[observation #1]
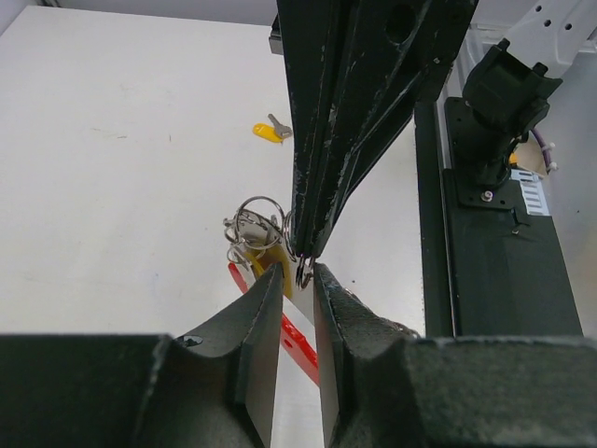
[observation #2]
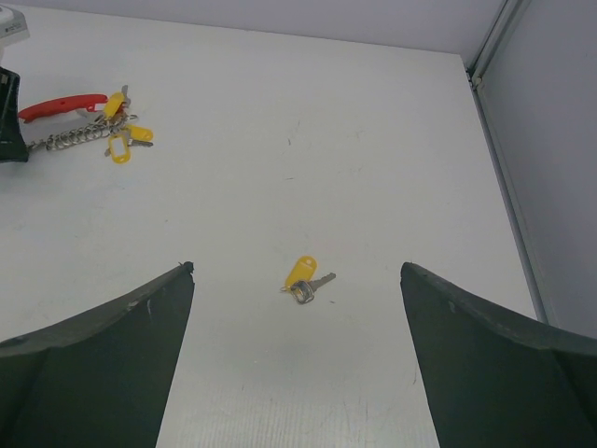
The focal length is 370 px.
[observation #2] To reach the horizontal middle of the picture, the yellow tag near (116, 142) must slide right.
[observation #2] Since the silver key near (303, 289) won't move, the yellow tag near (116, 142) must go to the right in the image to meet it.
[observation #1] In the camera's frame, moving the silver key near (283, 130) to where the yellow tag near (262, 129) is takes 2.9 cm to the left, 0.2 cm up and 0.1 cm forward.
